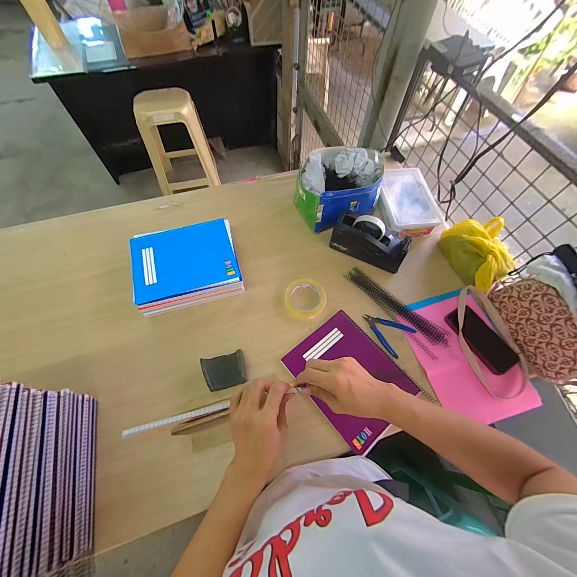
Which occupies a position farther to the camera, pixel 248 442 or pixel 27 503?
pixel 27 503

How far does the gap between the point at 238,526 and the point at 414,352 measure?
50.4 cm

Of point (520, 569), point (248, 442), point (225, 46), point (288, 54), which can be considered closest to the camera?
point (520, 569)

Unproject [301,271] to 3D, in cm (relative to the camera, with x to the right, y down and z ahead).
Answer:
(3.5, -4.8, 72.7)

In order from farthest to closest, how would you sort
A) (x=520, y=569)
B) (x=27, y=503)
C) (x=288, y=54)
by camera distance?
(x=288, y=54) > (x=27, y=503) > (x=520, y=569)

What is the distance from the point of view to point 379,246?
2.251 feet

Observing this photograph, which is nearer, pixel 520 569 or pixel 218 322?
pixel 520 569

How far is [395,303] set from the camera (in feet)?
2.230

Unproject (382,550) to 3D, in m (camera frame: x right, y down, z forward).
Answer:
(0.068, 0.190, 0.187)

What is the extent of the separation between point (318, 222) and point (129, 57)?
1.967 metres

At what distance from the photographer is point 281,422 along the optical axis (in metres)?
0.355

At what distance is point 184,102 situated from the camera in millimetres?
1739

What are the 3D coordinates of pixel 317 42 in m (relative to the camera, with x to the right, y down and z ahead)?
(0.156, -1.345, 1.408)

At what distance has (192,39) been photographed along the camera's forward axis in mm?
1734

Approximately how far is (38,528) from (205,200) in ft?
2.625

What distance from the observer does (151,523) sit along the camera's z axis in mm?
470

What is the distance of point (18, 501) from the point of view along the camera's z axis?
355 millimetres

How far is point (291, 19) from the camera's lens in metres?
1.523

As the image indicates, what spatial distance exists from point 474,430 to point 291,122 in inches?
90.45

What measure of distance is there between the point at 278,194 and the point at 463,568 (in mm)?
863

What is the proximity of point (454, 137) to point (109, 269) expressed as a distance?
3.519 ft

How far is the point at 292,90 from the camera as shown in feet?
5.989

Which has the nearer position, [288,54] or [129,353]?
[129,353]
